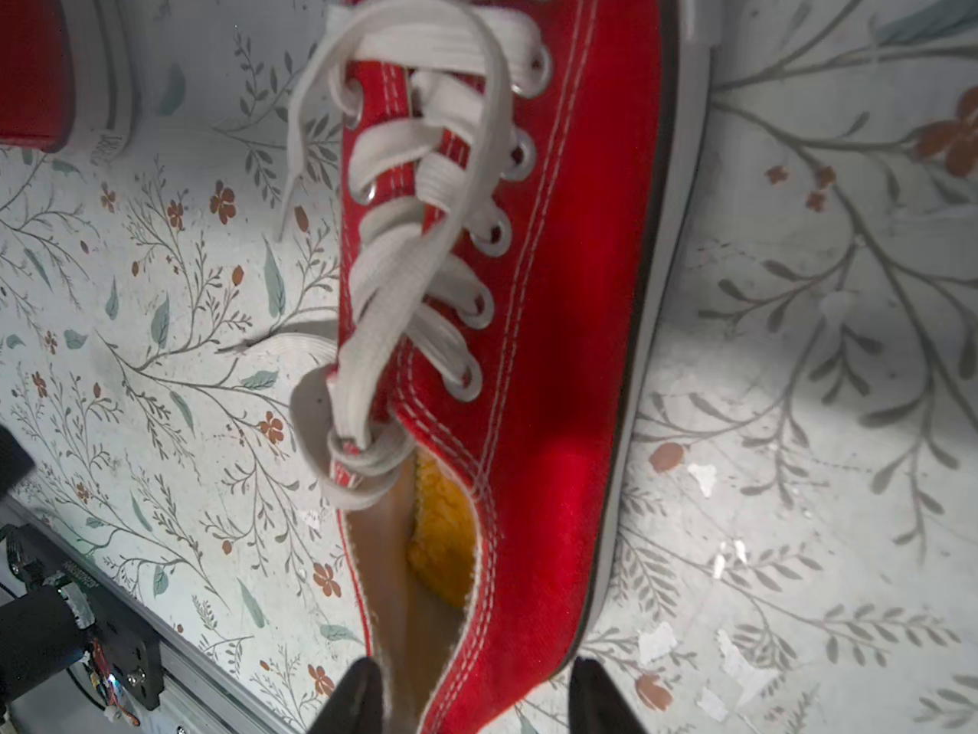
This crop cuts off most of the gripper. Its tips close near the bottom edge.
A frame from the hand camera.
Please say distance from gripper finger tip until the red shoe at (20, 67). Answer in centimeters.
27.0 centimeters
